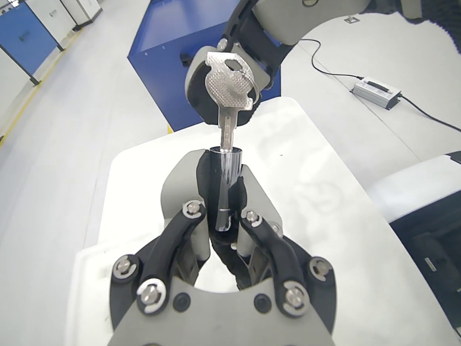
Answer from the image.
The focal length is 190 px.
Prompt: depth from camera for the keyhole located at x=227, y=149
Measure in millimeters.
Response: Approximately 114 millimeters.

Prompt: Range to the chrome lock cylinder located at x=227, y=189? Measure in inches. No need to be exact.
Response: It's about 5 inches away.

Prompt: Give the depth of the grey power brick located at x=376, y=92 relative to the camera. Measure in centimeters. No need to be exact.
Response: It's 120 centimeters away.

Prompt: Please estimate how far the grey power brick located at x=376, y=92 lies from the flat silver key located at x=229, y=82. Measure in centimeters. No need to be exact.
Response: The distance is about 155 centimeters.

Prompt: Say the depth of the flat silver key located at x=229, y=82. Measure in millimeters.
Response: Roughly 101 millimeters.

